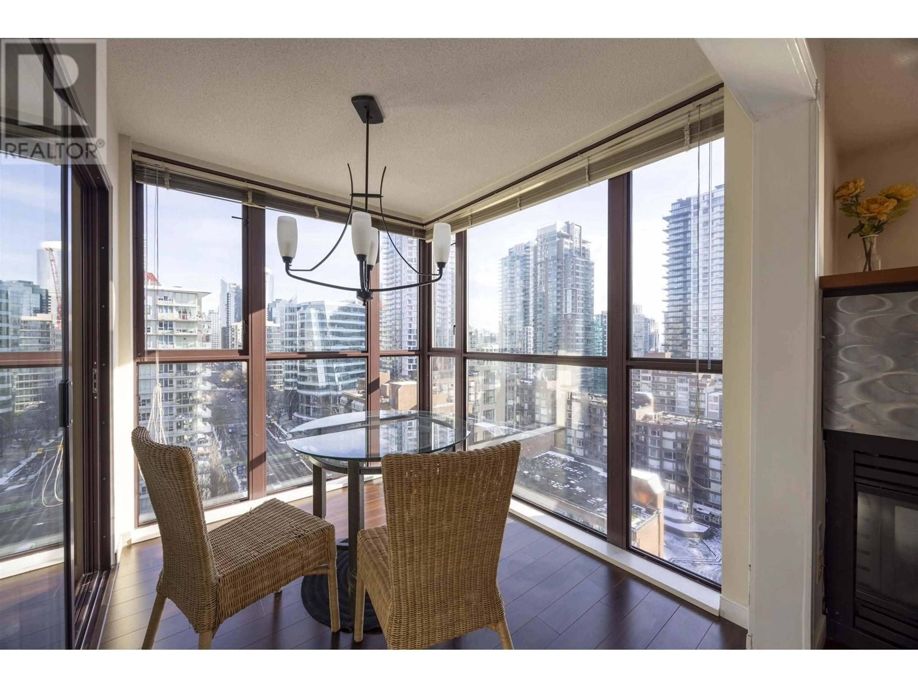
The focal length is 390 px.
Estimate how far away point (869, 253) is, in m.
1.56
